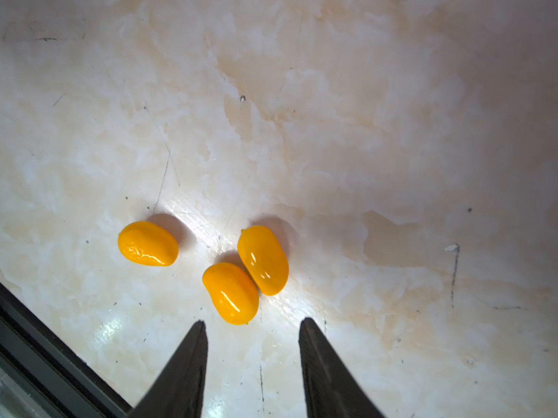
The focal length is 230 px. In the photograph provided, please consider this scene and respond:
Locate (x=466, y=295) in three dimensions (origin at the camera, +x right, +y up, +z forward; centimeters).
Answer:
(10.5, -4.5, 14.6)

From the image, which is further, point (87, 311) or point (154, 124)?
point (87, 311)

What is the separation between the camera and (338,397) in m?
0.07

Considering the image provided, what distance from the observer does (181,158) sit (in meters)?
0.15

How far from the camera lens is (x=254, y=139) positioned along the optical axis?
14.3cm

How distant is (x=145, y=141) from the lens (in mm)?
148

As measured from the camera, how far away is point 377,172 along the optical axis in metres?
0.14

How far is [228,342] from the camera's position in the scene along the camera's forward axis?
0.536ft

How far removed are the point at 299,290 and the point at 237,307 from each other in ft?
0.14

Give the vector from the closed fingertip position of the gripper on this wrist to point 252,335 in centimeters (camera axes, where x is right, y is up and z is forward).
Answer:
(-0.9, -3.2, 6.5)

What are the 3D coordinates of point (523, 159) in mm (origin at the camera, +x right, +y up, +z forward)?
(124, 24, 134)

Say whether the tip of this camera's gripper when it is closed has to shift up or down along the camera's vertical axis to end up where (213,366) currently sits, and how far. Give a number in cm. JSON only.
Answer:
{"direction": "down", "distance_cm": 5.8}

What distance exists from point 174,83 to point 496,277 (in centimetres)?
21.5

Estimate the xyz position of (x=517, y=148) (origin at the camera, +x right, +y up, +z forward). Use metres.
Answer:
(0.121, 0.029, 0.134)

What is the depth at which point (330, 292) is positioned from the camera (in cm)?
15.2

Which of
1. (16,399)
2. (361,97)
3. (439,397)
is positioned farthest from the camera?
(16,399)

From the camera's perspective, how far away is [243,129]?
14.2 centimetres

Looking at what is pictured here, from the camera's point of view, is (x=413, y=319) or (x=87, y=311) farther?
(x=87, y=311)

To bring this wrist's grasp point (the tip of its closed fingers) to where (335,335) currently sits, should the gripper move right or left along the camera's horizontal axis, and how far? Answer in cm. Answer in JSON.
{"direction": "right", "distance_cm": 4.5}

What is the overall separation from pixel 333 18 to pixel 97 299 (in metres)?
0.24

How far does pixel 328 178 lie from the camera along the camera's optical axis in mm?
143

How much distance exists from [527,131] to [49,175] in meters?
0.30

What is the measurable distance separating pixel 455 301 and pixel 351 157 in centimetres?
9.7

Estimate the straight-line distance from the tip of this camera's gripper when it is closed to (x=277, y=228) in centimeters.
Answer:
6.5

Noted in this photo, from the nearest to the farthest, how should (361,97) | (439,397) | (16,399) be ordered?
1. (361,97)
2. (439,397)
3. (16,399)

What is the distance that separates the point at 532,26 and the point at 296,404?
238 millimetres
